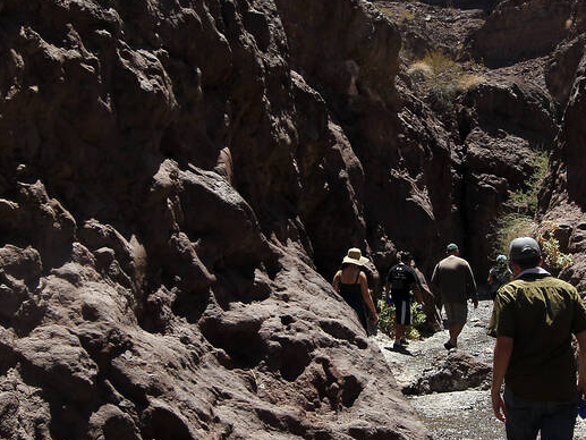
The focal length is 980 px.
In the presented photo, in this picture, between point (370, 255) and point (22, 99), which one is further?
point (370, 255)

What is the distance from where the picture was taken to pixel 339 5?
17.1 metres

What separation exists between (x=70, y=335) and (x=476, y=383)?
703cm

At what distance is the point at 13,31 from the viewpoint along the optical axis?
15.6ft

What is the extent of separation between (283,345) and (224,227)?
2.73ft

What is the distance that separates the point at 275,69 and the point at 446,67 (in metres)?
24.6

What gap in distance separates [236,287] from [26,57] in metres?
1.96

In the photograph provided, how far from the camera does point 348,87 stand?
17987 millimetres

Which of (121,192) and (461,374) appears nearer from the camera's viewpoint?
(121,192)

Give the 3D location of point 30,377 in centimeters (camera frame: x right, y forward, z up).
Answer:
(-106, 413, -63)

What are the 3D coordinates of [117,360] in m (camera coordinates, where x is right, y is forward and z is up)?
(-0.77, 4.50, -0.62)

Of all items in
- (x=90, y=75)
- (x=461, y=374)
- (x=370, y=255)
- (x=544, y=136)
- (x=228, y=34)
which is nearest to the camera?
(x=90, y=75)

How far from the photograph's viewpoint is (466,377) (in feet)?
34.9

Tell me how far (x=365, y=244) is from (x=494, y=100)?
15702 mm

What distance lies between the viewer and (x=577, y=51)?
108 ft

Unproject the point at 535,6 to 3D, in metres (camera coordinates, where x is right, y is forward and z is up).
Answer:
(9.76, 38.61, 8.61)

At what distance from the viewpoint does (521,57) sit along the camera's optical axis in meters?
39.1

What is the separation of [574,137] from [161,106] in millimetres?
11126

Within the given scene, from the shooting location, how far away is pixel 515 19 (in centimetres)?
3931

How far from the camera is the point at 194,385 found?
4.91 metres

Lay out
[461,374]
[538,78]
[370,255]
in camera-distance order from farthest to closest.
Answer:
[538,78] > [370,255] > [461,374]

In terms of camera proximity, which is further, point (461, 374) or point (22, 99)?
point (461, 374)

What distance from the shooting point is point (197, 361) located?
523cm
